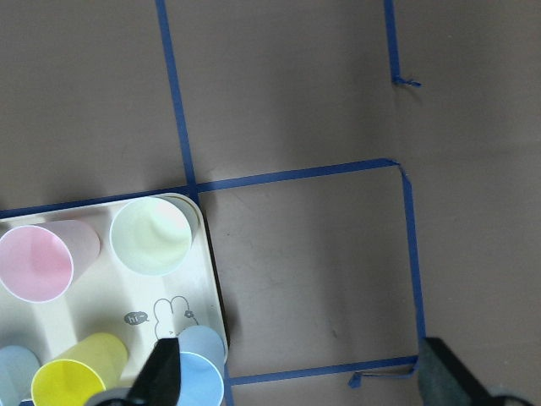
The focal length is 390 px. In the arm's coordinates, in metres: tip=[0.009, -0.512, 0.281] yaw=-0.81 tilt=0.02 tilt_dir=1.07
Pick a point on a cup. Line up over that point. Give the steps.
Cup: pixel (44, 257)
Going straight down, the gripper lands at: (287, 230)
Error right in the picture ≈ -0.265 m
Error up in the picture ≈ -0.021 m
Picture right, in the arm's axes = (cos(yaw), sin(yaw)) = (cos(-0.81), sin(-0.81)) = (0.689, -0.724)
Picture up, in the arm's axes = (-sin(yaw), cos(yaw)) = (0.724, 0.689)
Move = error right × picture right + error up × picture up = -0.265 × (0.689, -0.724) + (-0.021) × (0.724, 0.689) = (-0.198, 0.177) m
New position = tip + move = (0.009, -0.512) + (-0.198, 0.177) = (-0.189, -0.335) m
Length of the move = √((-0.198)² + 0.177²) = 0.266 m
Already lined up (within 0.02 m)? 0.266 ≥ 0.02, so no
